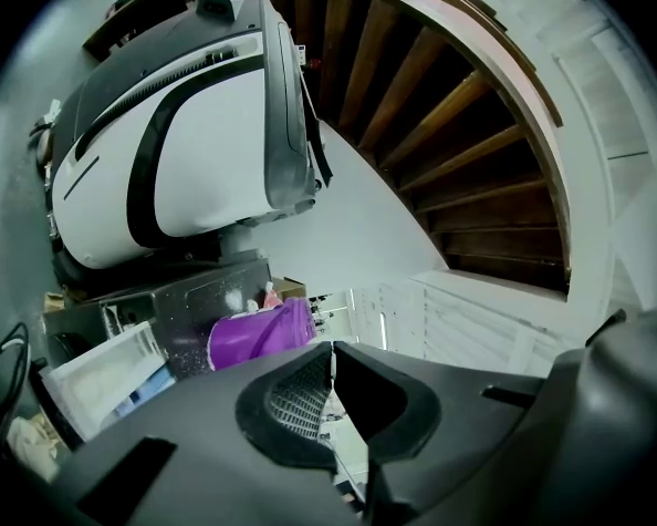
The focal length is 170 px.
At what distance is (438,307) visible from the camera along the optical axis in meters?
2.097

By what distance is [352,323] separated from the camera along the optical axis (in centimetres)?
580.5

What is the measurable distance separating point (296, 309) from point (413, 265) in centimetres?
170.6

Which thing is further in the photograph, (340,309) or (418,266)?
(340,309)

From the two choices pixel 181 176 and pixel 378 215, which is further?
pixel 378 215

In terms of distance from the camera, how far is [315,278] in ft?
5.265

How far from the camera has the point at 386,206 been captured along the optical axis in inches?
59.95

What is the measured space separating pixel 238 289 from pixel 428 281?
2159 millimetres

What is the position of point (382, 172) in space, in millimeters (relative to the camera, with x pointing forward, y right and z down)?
(1449, 519, -877)

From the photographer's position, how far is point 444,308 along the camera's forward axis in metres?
1.985

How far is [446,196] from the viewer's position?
1077 mm

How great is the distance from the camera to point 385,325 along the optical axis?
399.9cm

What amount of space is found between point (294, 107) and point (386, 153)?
50.64 inches

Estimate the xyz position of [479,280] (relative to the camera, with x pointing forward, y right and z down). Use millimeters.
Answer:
(1164, 1319, 162)

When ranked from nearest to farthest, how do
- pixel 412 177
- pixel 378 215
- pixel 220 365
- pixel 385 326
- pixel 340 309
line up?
pixel 220 365 < pixel 412 177 < pixel 378 215 < pixel 385 326 < pixel 340 309

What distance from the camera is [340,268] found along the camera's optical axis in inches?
63.33

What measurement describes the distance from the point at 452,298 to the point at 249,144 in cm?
204.6

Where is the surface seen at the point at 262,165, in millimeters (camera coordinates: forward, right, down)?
(276, -124, -184)

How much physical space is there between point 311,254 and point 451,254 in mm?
1526

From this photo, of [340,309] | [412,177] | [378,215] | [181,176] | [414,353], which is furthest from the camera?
[340,309]

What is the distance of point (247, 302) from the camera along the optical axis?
40.6 centimetres

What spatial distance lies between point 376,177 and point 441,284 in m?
1.366

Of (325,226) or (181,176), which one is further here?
(325,226)
